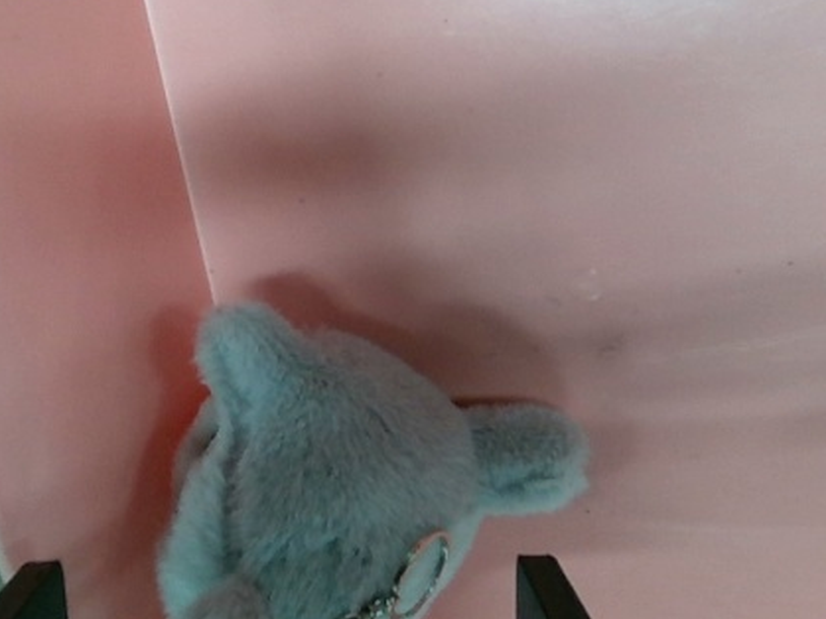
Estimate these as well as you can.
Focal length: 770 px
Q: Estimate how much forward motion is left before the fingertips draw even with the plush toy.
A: 11 mm
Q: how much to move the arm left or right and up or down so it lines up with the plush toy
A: right 9 mm, then up 17 mm
